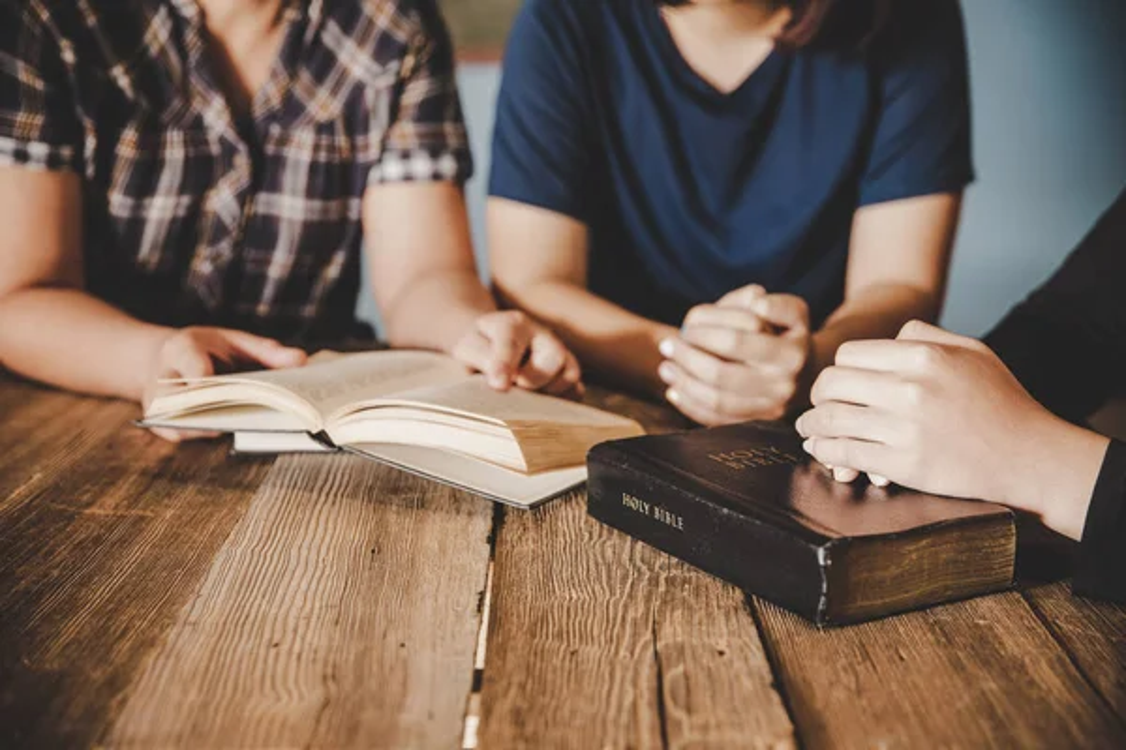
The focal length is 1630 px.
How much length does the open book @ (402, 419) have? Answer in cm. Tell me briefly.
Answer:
At its longest, the open book @ (402, 419) measures roughly 27.0cm.
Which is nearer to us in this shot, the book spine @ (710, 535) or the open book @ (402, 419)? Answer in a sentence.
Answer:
Of the two, the book spine @ (710, 535) and the open book @ (402, 419), the one nearest the camera is the book spine.
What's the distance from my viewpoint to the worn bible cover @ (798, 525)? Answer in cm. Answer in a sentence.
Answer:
The z-distance from the camera to the worn bible cover @ (798, 525) is 73.8cm.
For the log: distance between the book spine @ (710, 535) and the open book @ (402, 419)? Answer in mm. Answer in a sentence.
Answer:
Measured in 3D, the distance from the book spine @ (710, 535) to the open book @ (402, 419) is 203mm.
